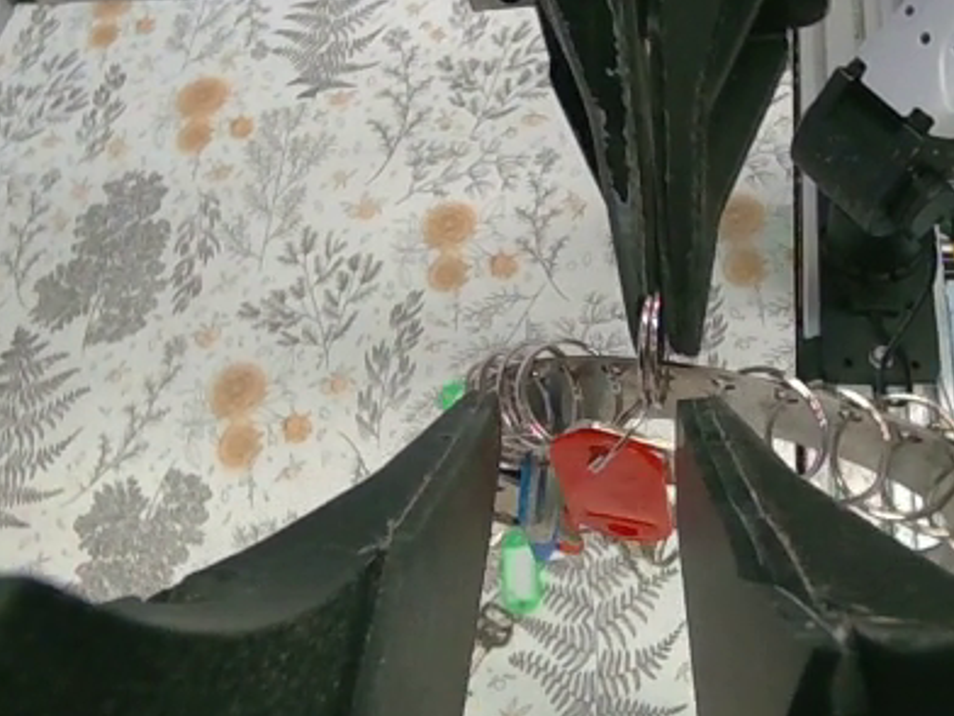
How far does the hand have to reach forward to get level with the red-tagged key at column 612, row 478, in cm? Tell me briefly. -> Still 0.5 centimeters.
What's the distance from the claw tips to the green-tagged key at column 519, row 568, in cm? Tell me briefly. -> Close to 42.3 centimeters.
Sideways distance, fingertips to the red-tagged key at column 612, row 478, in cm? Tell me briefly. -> Estimate: 0.5 centimeters to the right.
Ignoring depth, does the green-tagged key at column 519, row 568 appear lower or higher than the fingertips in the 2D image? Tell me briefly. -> The green-tagged key at column 519, row 568 is lower in the 2D image.
